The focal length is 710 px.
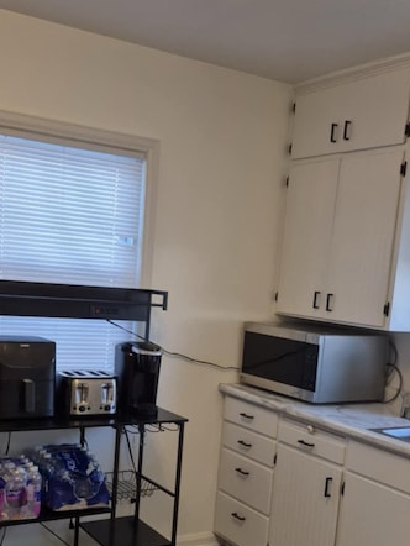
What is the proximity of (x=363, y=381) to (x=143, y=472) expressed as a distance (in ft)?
3.93

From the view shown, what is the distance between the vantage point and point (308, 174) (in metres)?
3.76

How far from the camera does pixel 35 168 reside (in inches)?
129

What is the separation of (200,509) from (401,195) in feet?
6.29

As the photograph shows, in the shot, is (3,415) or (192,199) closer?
(3,415)

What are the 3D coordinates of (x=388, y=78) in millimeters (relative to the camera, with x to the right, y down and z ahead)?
(821, -858, 3309)

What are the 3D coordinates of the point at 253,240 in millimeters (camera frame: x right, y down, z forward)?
(262, -168, 3858)

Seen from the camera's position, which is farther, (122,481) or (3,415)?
(122,481)

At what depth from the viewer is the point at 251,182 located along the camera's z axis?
12.6 ft

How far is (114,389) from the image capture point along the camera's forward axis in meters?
3.06

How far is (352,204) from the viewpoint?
136 inches

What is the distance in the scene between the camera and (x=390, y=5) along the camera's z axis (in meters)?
2.70

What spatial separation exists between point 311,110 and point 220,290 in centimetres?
103

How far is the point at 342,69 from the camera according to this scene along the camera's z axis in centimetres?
356

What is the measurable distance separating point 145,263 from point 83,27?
3.52 feet

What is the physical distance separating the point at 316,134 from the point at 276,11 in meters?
0.97

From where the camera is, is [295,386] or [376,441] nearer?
[376,441]

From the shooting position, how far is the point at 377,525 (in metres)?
2.74

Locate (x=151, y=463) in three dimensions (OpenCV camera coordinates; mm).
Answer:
(-276, 974, 3555)

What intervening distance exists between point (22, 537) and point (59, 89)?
2.05 meters

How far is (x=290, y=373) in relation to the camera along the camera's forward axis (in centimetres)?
341
